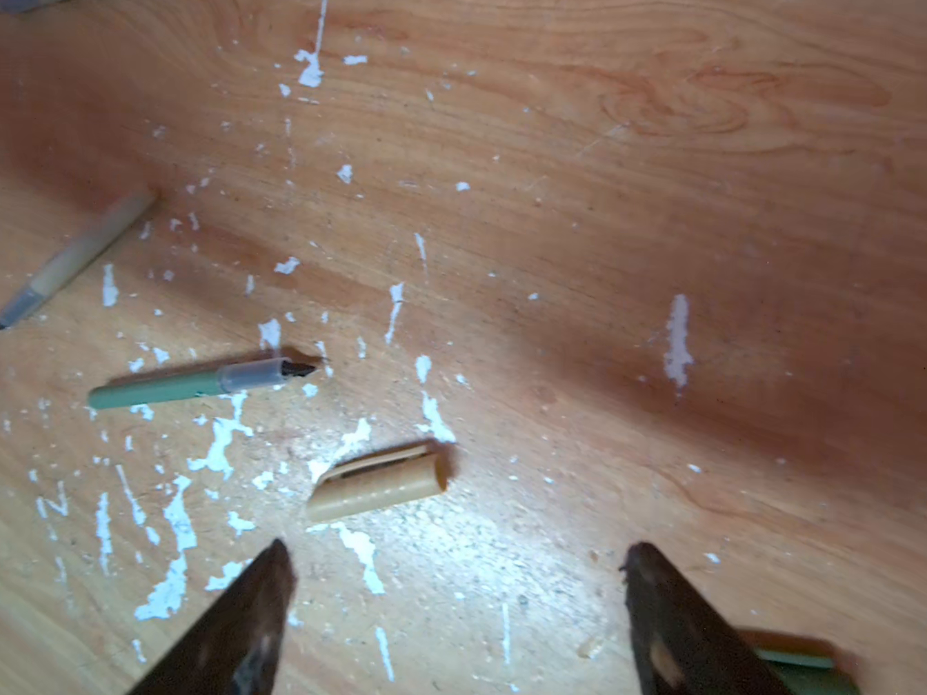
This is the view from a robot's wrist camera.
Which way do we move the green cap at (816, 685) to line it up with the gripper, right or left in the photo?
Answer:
left
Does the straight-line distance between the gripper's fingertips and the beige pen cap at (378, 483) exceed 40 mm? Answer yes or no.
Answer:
yes
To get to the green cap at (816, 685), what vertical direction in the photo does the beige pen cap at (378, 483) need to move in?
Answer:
down
